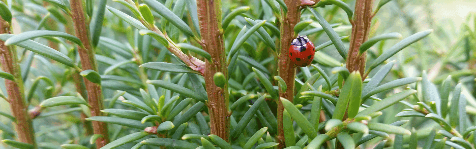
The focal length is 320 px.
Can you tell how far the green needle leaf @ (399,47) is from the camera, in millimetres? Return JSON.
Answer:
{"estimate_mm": 64}
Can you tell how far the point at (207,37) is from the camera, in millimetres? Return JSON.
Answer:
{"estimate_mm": 63}
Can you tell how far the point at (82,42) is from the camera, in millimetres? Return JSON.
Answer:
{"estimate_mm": 76}
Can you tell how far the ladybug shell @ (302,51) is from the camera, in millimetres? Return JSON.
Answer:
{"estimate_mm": 70}
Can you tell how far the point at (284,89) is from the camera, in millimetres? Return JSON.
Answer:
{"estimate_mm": 70}
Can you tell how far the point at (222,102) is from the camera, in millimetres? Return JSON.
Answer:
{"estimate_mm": 70}
